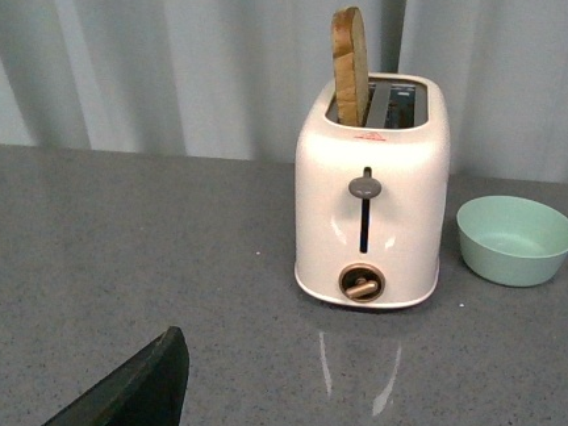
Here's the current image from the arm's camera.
1. In this picture, how far from the camera is the toaster? (in centimeters) Return JSON.
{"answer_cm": 38.9}
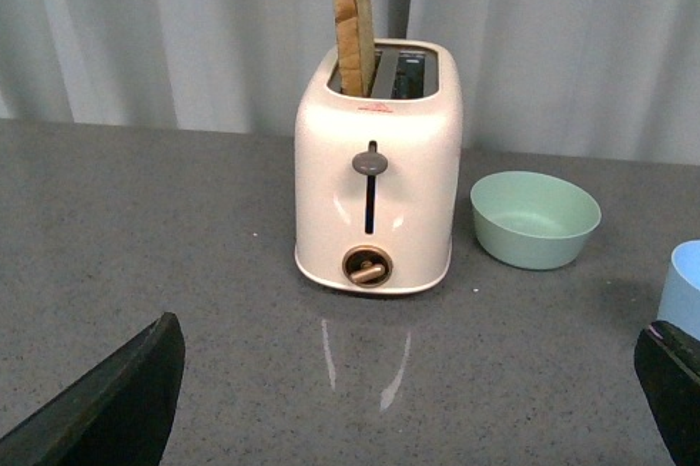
2. In this picture, how far from the camera is the toaster? (in centimeters) Return JSON.
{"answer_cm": 38.7}
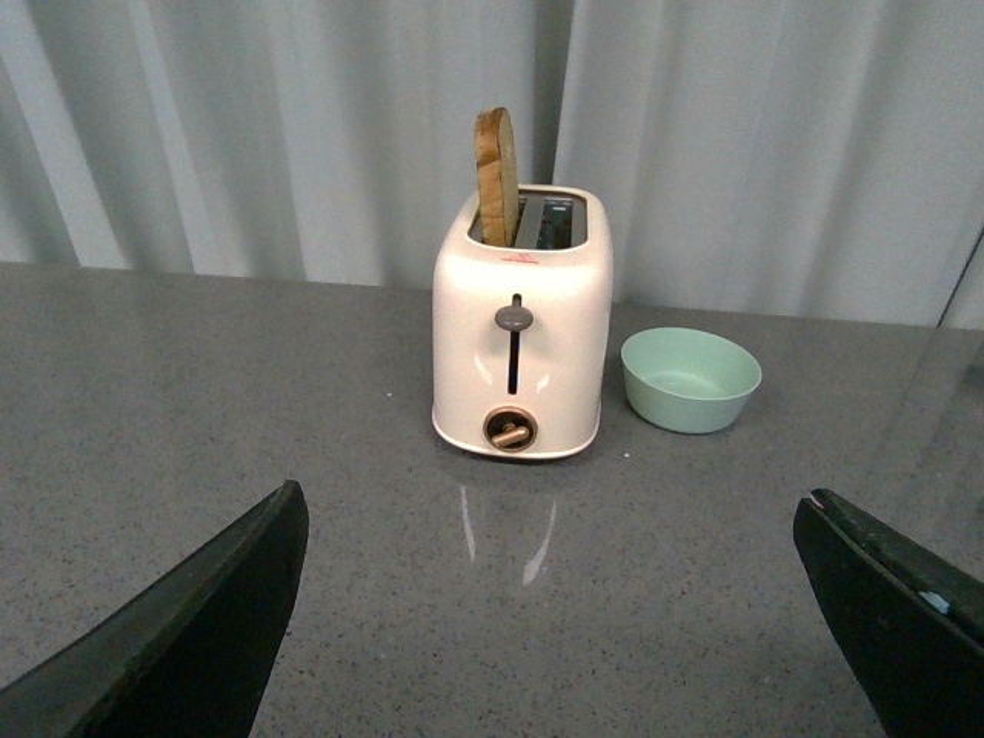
3. In this picture, how far from the camera is the toaster? (in centimeters) Return JSON.
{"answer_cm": 38.7}
